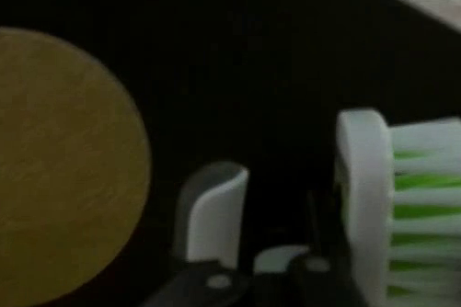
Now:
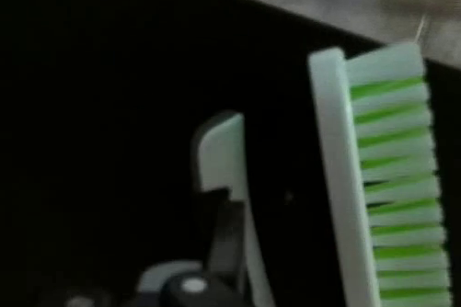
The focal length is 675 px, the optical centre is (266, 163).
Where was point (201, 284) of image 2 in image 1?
on the gripper
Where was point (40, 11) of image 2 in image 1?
out of view
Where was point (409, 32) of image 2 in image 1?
out of view
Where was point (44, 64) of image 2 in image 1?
out of view
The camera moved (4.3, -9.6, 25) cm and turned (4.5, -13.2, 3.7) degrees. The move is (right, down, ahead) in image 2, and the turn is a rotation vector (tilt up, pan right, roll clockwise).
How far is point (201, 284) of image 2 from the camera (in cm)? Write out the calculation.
Same point in image 1: it moves with the camera, so can't triangulate
Depth by eye ≈ 12.0 cm
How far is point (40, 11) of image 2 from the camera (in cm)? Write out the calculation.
Same point in image 1: out of view, so can't triangulate
Depth by eye ≈ 19.2 cm
